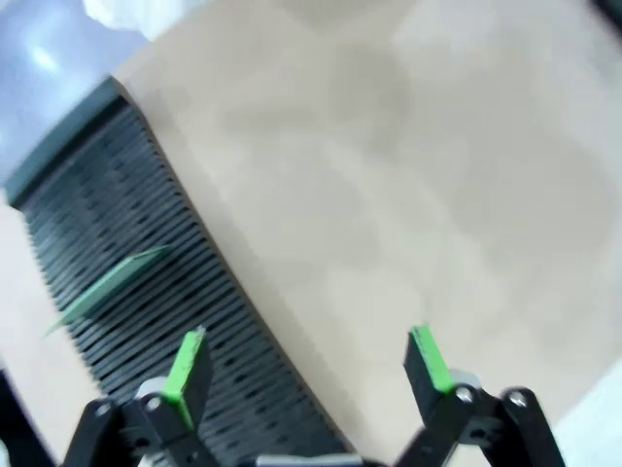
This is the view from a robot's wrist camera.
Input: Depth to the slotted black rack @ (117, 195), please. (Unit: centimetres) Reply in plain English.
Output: I'd estimate 28.9 cm.
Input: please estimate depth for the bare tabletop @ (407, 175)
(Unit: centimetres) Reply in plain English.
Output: That's 29.6 cm.
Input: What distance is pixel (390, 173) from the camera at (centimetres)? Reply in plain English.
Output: 29.8 cm, roughly.
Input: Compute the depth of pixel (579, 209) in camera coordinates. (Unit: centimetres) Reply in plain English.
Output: It's 28.2 cm away.
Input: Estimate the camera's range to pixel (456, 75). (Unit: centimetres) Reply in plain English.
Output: About 30.2 cm.
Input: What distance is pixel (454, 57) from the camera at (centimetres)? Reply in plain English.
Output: 30.4 cm from the camera.
